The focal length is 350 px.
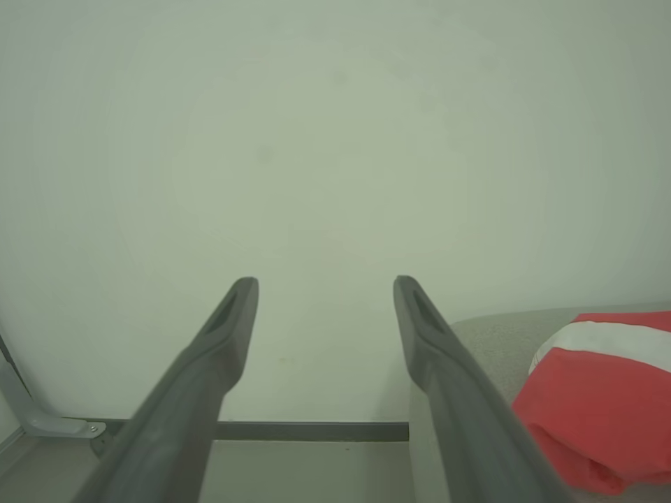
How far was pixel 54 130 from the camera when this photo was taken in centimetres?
55.5

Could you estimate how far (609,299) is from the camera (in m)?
0.545

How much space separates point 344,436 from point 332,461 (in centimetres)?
5.4

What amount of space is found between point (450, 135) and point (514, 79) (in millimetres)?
108

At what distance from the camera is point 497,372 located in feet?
1.245

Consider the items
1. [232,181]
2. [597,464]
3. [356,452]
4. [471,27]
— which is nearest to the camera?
[597,464]

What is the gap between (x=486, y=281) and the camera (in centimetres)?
56.0

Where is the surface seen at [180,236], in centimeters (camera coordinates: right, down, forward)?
(-27.1, -2.6, 59.7)

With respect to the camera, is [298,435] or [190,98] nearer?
[190,98]

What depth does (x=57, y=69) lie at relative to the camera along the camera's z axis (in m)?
0.518

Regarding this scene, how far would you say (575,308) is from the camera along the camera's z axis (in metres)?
0.552

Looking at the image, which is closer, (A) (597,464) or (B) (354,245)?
(A) (597,464)

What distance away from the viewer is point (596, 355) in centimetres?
24.9

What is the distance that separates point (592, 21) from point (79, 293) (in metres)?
0.953

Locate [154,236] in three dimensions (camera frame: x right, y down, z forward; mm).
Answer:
(-322, -26, 603)

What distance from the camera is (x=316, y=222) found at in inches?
22.04

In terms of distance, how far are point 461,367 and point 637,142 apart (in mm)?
580

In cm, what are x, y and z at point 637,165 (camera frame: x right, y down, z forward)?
(43.2, -12.4, 47.1)

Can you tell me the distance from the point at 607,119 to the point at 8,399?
124.5cm

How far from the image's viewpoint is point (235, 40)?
0.477 m

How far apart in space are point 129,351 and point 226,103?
0.541m

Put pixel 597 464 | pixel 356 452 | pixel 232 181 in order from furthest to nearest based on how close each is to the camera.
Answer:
pixel 356 452 → pixel 232 181 → pixel 597 464

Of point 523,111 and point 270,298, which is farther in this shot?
point 270,298
